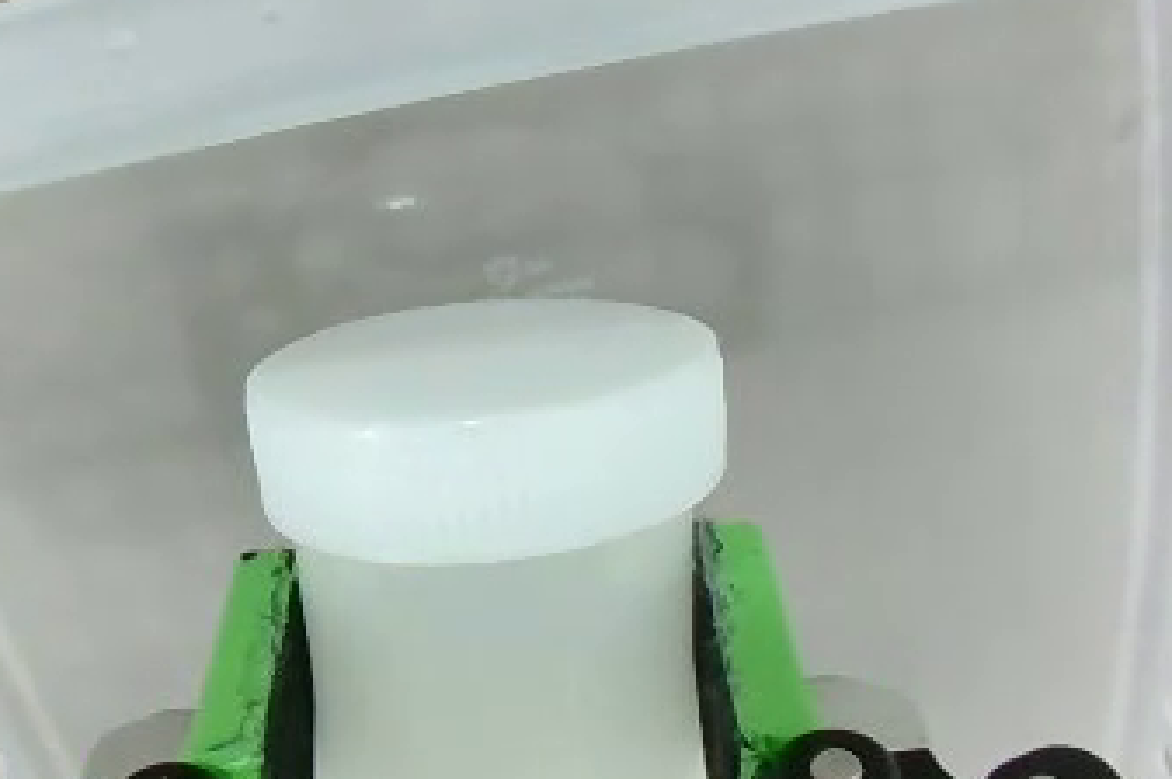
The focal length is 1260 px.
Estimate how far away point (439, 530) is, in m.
0.121
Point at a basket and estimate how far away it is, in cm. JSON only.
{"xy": [1121, 224], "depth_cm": 16.6}
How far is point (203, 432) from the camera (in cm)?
17.4
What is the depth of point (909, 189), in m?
0.163
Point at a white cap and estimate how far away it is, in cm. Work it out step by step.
Location: (526, 426)
Edges: (255, 455), (722, 408)
Apparent size = sqrt((722 - 255)^2 + (455 - 408)^2) = 469 px
Actual size ≈ 4.9 cm
Distance from the camera = focal length * actual size / apparent size = 1260 * 4.9 / 469 = 13.2 cm
